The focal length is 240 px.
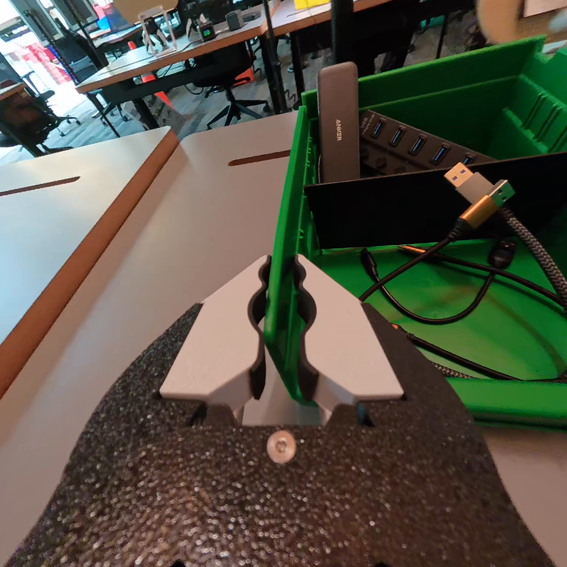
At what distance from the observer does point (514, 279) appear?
0.186 m

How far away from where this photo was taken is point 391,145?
233mm

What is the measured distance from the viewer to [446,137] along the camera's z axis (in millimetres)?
271

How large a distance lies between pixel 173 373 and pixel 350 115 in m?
0.262

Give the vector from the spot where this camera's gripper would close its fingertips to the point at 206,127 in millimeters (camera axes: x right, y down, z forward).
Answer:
(-830, -1668, 2412)

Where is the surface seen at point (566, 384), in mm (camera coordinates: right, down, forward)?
(127, 45, 106)

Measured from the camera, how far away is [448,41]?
222.5 centimetres

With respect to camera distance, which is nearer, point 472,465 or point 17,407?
point 472,465

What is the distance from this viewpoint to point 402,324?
0.194 metres

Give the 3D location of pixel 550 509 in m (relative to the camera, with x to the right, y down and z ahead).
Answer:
(0.138, 0.117, 0.123)

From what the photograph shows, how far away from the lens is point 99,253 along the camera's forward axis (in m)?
0.354

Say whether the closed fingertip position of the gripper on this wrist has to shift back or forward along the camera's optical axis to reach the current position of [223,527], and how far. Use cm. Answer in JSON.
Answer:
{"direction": "back", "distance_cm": 11.3}

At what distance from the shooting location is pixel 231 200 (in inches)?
13.97

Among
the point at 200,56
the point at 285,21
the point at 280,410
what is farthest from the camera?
the point at 200,56

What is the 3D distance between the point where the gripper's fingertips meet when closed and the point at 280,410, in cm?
11.3

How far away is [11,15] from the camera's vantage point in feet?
10.887

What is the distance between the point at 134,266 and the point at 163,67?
63.60 inches

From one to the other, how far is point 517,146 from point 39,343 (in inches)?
21.50

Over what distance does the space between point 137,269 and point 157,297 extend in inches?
2.71

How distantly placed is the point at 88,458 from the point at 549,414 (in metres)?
0.166

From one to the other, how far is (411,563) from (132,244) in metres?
0.405

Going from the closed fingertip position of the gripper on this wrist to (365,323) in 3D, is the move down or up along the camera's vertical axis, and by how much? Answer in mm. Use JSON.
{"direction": "down", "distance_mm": 29}

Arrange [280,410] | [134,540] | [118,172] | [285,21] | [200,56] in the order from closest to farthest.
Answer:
[134,540], [280,410], [118,172], [285,21], [200,56]

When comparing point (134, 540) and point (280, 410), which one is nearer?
point (134, 540)

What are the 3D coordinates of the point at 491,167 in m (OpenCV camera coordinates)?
(0.141, -0.079, 0.162)

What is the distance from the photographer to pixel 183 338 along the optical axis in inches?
3.16

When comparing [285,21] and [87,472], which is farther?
[285,21]
